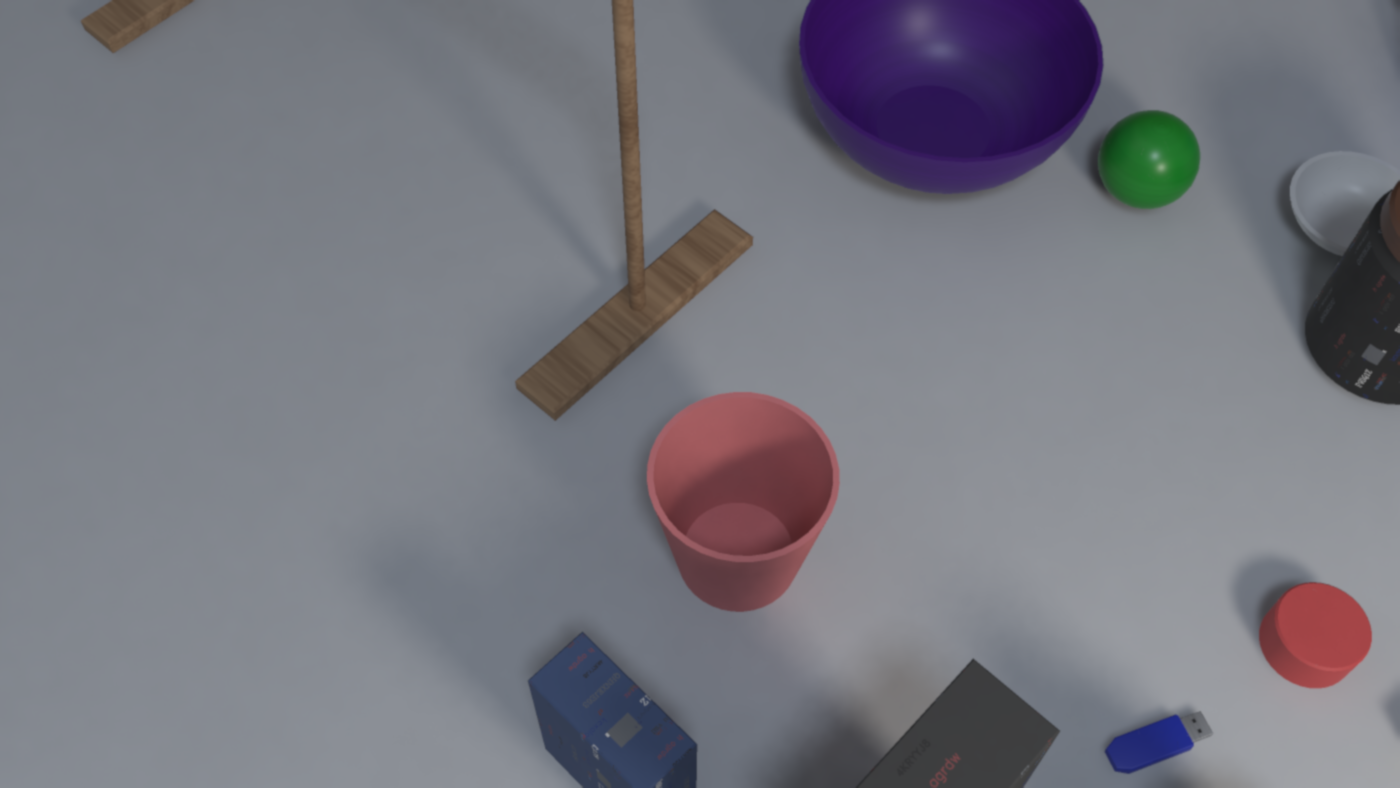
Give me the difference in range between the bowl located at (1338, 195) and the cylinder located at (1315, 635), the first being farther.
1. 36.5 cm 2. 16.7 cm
2.
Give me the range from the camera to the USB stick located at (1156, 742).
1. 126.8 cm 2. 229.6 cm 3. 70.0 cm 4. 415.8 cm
3.
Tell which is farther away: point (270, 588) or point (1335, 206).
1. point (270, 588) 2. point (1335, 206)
2.
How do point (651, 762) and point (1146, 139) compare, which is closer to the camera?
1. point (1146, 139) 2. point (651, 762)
2.
